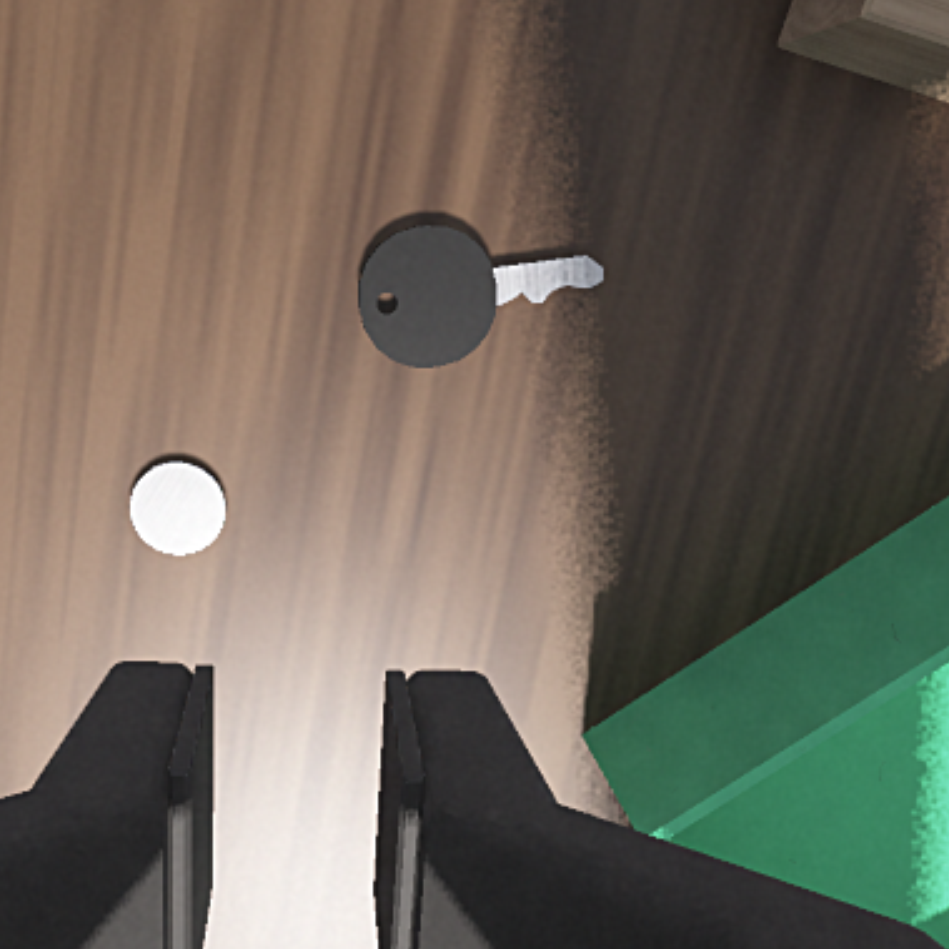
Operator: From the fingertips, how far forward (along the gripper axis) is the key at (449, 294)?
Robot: 11.9 cm
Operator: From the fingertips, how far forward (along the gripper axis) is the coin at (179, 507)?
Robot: 11.9 cm
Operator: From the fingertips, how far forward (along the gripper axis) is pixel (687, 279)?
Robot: 12.3 cm
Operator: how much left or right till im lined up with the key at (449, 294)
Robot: 2.7 cm to the right
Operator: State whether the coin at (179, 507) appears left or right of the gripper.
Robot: left
